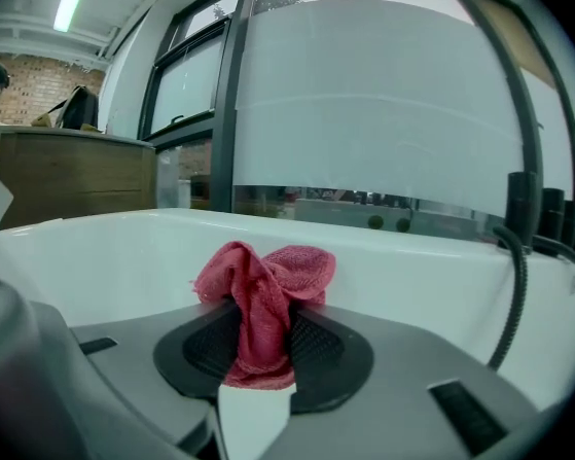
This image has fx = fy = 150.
Input: What's the range from the camera to point x=190, y=260? Answer in cm.
Output: roughly 11.9 centimetres
Input: Point to a red cloth, then give the depth in cm. Write "unknown" for anything that's not in the picture.
Output: x=265, y=303, 8.6 centimetres
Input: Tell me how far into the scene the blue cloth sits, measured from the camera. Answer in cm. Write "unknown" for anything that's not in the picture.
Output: unknown
Input: Point x=268, y=302 and point x=372, y=105: distance? Answer in cm.
Output: roughly 68.7 centimetres
